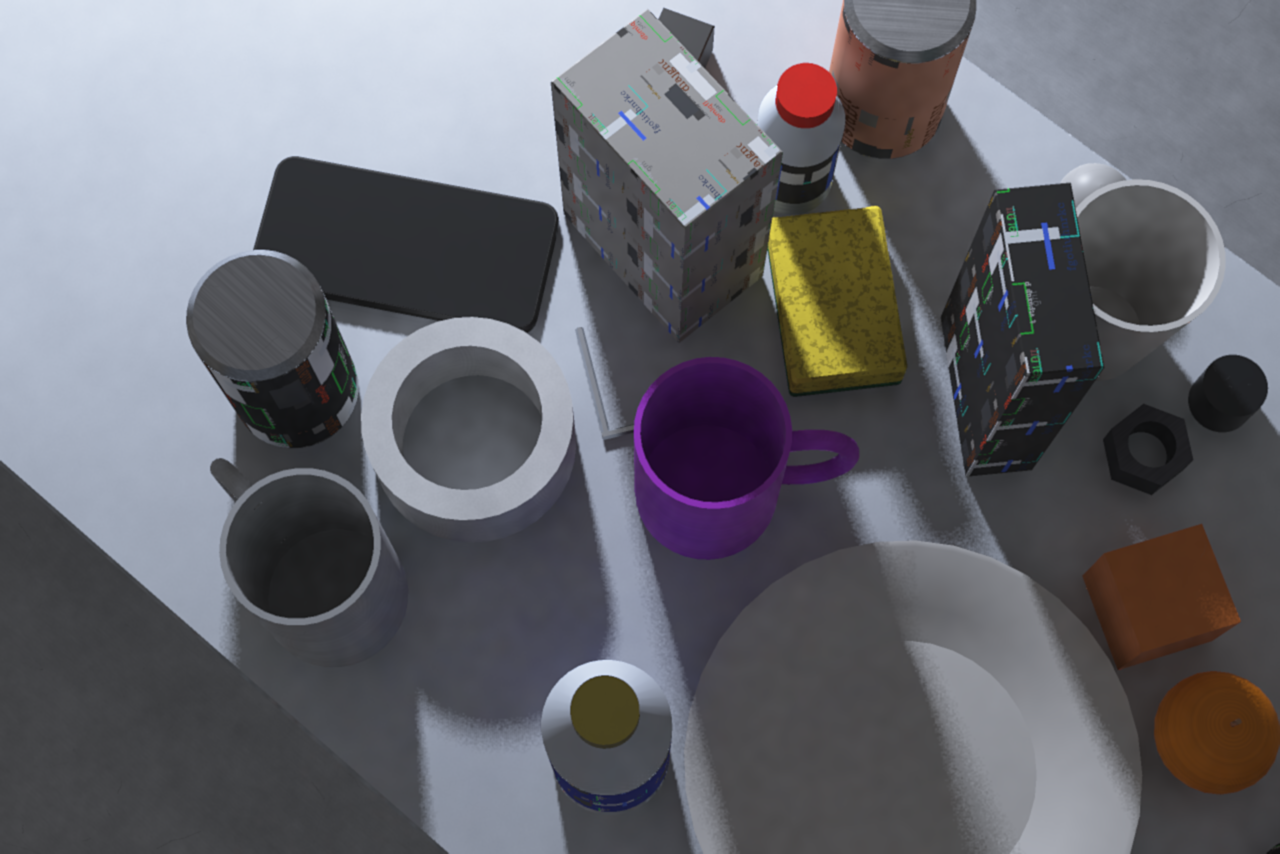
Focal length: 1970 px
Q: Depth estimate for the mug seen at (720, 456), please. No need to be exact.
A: About 103 centimetres.
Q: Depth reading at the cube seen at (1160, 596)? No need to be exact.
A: 96 centimetres, roughly.
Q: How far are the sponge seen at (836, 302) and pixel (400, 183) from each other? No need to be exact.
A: 25 centimetres or so.
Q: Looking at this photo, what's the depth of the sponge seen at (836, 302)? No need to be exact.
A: Maybe 103 centimetres.
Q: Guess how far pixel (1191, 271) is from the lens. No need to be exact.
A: Approximately 98 centimetres.
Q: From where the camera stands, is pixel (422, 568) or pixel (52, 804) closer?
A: The nearer one is pixel (422, 568).
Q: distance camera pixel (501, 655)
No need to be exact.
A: The camera is 100 centimetres from pixel (501, 655).
